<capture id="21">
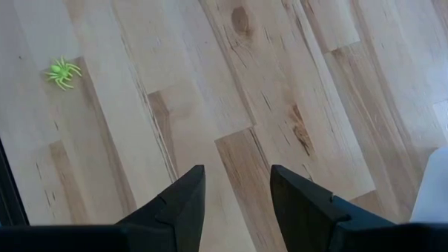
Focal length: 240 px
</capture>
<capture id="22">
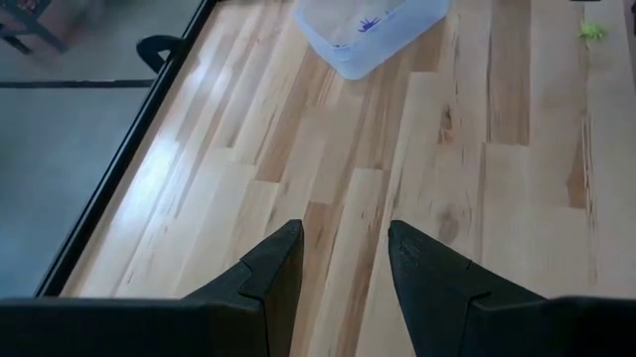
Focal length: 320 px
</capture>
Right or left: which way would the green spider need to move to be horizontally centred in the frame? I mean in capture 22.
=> left
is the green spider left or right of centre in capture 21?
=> left
